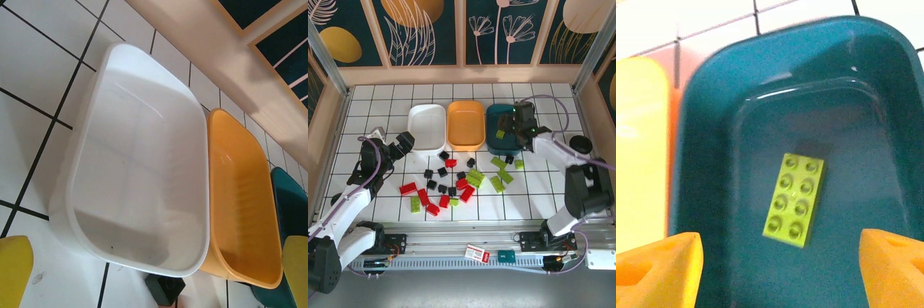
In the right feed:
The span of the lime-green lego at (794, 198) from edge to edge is 0.032 m.
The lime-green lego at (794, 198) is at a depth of 0.200 m.
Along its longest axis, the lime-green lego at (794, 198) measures 0.064 m.
